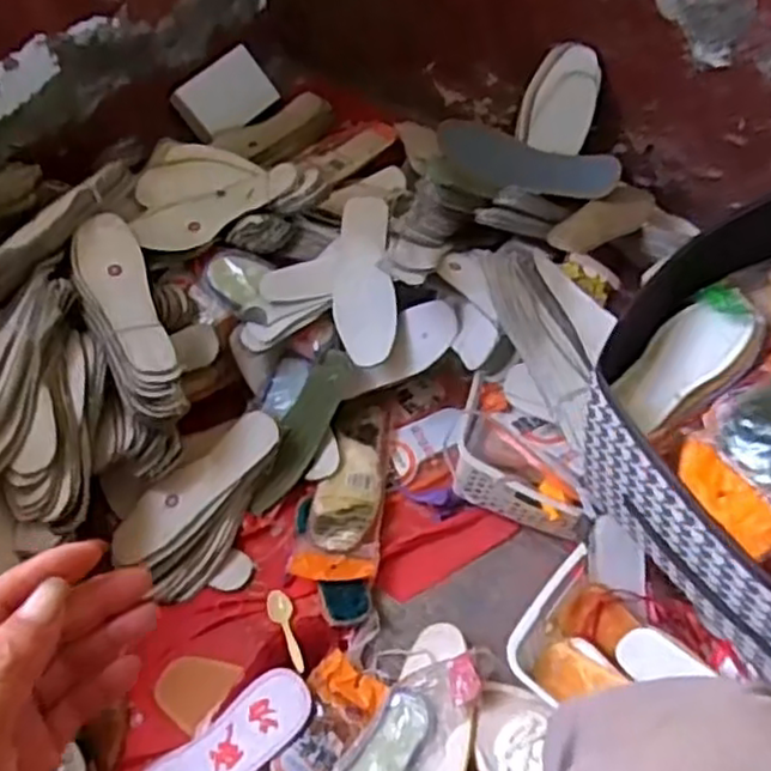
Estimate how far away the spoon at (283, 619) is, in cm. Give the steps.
Opposite edges: (281, 590), (298, 672)
Physical span parallel to the image plane ≈ 8.4 cm
Apparent span = √((298 − 281)² + (672 − 590)²) = 84 px
Focal length ≈ 820 px
Distance = focal length × physical span ÷ apparent span = 820 × 8.4 ÷ 84 = 82.0 cm
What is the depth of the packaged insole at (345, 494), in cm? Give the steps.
Opposite edges: (373, 405), (328, 582)
Physical span parallel to the image plane ≈ 20.2 cm
Apparent span = √((373 − 328)² + (582 − 405)²) = 183 px
Distance = focal length × physical span ÷ apparent span = 820 × 20.2 ÷ 183 = 90.5 cm
